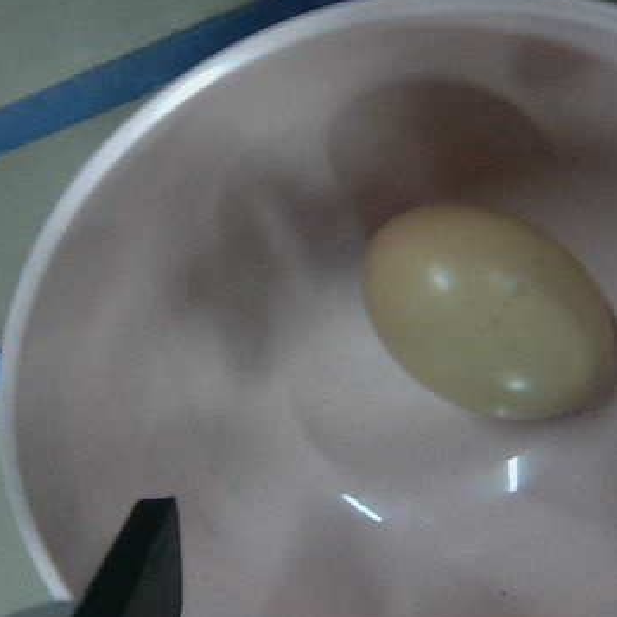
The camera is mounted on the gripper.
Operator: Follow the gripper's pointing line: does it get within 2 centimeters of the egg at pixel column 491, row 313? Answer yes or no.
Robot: no
